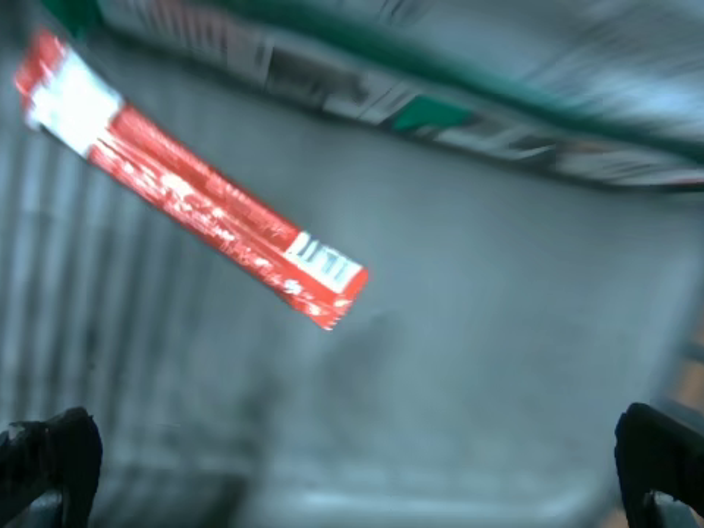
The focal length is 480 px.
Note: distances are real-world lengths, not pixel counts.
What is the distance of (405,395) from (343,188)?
11.0cm

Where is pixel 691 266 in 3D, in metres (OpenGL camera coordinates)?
(0.189, -0.001, -0.256)

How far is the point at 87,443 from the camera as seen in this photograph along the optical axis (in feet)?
0.280

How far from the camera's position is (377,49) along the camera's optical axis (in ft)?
0.417

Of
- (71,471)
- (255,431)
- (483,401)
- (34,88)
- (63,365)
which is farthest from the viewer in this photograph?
(483,401)

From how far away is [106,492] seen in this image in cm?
9.0

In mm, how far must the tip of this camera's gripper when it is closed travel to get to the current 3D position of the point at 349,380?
142

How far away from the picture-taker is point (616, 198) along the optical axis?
24.1cm

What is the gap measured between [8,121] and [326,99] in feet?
0.397

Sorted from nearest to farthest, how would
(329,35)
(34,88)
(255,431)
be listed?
(329,35), (34,88), (255,431)

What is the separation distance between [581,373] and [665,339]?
0.176 feet

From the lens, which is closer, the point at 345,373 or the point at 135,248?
the point at 135,248

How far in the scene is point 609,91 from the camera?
125 millimetres

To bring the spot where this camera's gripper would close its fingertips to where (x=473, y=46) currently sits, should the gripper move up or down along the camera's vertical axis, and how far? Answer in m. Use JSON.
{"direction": "up", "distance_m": 0.088}

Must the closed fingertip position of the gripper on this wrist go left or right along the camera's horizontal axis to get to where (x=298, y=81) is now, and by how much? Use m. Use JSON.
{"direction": "left", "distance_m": 0.021}

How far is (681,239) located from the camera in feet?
0.833

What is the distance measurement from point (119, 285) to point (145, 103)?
0.076 m

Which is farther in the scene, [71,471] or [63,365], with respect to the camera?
[63,365]

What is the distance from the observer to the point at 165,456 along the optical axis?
226 millimetres

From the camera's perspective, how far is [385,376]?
23.8 centimetres

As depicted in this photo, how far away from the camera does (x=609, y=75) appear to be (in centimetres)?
11.8

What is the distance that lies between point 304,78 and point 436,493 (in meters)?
0.224

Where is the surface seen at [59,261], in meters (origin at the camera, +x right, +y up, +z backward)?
(-0.120, 0.001, -0.198)

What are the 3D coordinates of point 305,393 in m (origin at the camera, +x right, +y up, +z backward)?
(-0.022, -0.063, -0.232)

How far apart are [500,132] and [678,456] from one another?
4.87 inches

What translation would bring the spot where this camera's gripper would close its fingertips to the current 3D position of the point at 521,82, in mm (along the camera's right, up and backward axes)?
(44, 84, -33)

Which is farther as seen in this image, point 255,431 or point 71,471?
point 255,431
